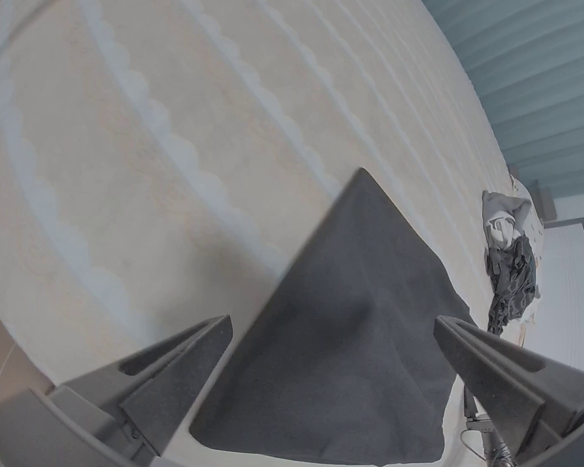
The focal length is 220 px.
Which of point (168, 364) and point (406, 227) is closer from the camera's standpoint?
point (168, 364)

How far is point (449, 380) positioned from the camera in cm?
20.4

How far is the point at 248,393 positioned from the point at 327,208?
0.438 feet

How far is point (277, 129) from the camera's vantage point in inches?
5.95

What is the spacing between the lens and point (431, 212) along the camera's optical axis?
250mm

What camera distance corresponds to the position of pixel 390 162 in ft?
0.706

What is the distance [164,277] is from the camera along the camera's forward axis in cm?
10.8

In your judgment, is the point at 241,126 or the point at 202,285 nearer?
the point at 202,285

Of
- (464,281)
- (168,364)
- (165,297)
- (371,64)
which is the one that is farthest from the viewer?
(464,281)

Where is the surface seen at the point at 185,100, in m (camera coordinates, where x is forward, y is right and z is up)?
(0.120, -0.070, 0.082)

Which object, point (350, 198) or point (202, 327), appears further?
point (350, 198)

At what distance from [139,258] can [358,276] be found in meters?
0.138

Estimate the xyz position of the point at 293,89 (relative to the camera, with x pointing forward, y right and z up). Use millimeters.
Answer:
(161, -2, 119)

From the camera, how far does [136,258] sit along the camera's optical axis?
0.335 feet

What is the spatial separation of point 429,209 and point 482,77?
1404mm

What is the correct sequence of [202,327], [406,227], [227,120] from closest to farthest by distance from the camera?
[202,327] < [227,120] < [406,227]

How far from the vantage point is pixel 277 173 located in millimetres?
148

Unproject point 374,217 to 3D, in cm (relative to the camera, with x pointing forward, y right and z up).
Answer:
(17.3, 6.8, 1.3)

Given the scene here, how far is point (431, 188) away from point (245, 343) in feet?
0.940

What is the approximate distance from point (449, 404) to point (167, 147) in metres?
0.482

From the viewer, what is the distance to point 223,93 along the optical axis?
132mm

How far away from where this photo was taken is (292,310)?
0.128 meters

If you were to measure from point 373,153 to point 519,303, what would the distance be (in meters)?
0.636
